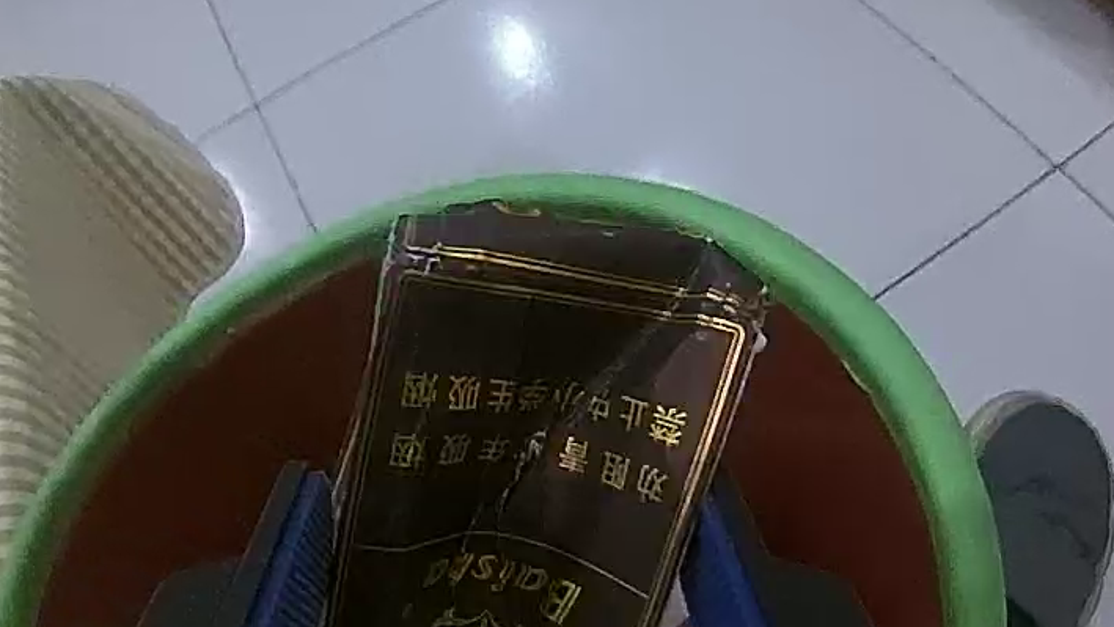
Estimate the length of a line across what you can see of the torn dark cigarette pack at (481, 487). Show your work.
Real span ≈ 4.3 cm
Edges: (342, 454), (694, 538)
Apparent span = √((694 - 342)² + (538 - 454)²) = 362 px
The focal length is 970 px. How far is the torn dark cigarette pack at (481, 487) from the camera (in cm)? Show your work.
Distance = focal length × real span / apparent span = 970 × 4.3 / 362 = 11.5 cm
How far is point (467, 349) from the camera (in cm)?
11.2
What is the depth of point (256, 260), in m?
0.941
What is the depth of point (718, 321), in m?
0.114
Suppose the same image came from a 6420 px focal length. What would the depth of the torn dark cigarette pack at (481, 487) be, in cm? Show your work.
Distance = focal length × real span / apparent span = 6420 × 4.3 / 362 = 76.3 cm
